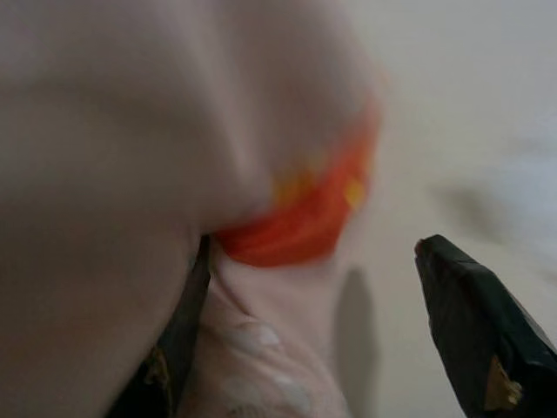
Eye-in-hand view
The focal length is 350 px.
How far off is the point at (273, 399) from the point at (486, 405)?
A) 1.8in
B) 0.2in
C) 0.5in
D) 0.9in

A) 1.8in

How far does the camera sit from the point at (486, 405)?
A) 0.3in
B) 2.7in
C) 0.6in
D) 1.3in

B) 2.7in

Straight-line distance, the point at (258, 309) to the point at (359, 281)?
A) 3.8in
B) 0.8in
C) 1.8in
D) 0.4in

C) 1.8in

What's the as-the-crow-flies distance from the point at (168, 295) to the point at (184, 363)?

0.6in

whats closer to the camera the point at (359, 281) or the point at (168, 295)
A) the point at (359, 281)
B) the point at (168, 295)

B) the point at (168, 295)

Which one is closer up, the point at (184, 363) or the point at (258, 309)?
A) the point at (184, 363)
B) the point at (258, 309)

A) the point at (184, 363)

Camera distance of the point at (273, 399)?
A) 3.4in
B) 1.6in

A) 3.4in

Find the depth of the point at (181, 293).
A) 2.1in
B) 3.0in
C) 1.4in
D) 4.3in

B) 3.0in

